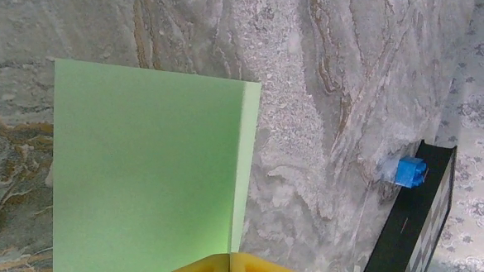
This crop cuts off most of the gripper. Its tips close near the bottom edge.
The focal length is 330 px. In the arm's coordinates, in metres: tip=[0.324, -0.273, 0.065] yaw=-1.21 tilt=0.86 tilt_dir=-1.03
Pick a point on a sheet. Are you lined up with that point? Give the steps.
Sheet: at (136, 198)
Going straight down, the gripper lands at: (132, 214)
Error right in the picture: about -0.011 m
Error up in the picture: about 0.019 m
Picture right, in the arm's axes = (cos(yaw), sin(yaw)) = (cos(-1.21), sin(-1.21)) = (0.353, -0.936)
Picture up, in the arm's axes = (-sin(yaw), cos(yaw)) = (0.936, 0.353)
Move = error right * picture right + error up * picture up = -0.011 * (0.353, -0.936) + 0.019 * (0.936, 0.353) = (0.014, 0.017) m
Goal = tip + move = (0.324, -0.273) + (0.014, 0.017) = (0.338, -0.256) m
Distance to move = sqrt(0.014^2 + 0.017^2) = 0.022 m
Lined up (within 0.02 m)? 0.022 >= 0.02, so no
